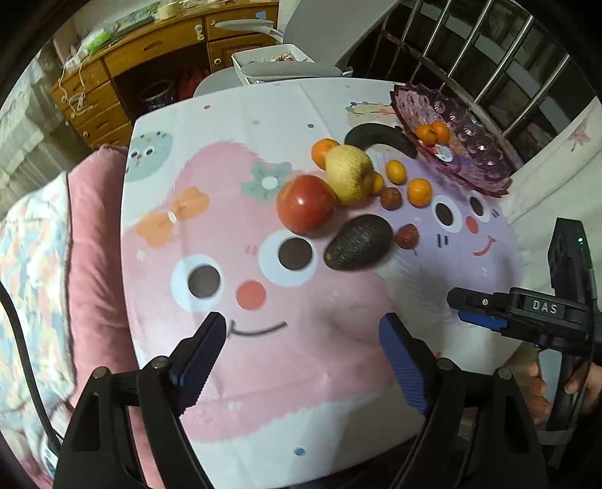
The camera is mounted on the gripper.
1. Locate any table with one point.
(263, 432)
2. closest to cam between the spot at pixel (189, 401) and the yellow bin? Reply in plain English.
I don't see the yellow bin anywhere in the frame.
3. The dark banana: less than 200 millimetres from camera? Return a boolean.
False
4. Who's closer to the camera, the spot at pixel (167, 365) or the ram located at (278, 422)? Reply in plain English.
I don't see the ram anywhere in the frame.
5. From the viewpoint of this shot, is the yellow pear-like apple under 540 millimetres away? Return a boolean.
True
